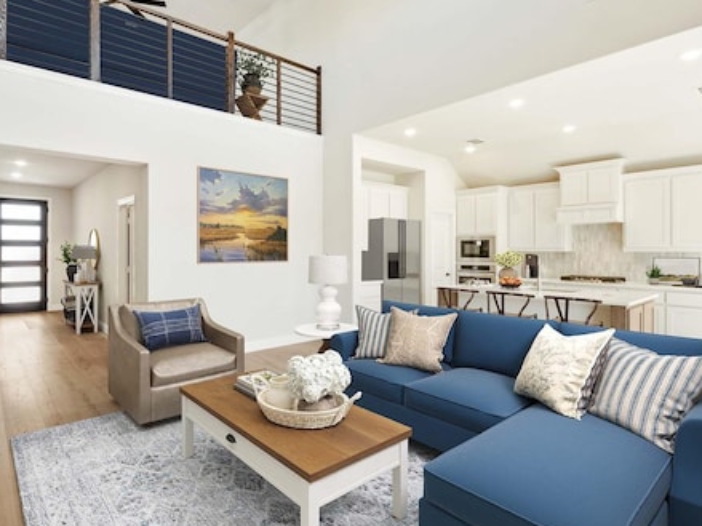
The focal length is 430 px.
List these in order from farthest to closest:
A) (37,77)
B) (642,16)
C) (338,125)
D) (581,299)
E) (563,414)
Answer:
(338,125), (581,299), (37,77), (642,16), (563,414)

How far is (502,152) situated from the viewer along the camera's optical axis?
655 cm

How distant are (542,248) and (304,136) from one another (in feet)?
13.2

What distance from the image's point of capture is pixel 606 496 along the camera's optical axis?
59.6 inches

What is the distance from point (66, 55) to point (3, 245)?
506cm

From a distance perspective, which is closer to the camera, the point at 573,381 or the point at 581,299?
the point at 573,381

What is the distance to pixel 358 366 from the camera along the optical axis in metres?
3.17

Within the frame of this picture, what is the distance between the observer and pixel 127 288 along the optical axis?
5948mm

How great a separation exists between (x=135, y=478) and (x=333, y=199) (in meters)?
4.10

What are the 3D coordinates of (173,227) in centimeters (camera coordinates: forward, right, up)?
(481, -197, 40)

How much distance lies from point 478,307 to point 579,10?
13.6 feet

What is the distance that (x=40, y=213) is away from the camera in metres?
8.87

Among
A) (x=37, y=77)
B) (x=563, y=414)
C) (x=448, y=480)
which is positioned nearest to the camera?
(x=448, y=480)

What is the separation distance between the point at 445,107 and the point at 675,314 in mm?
3837

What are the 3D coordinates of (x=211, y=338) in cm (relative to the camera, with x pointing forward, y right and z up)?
(383, -122, -65)

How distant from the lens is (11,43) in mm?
4866

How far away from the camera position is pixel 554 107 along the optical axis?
4554mm

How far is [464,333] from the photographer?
3.15 meters

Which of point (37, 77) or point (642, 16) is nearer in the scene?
point (642, 16)

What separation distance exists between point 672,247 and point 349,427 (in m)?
5.45

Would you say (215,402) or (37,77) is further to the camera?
(37,77)

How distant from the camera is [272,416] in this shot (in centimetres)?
209

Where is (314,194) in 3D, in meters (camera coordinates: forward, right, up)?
(5.98, -0.51, 0.96)
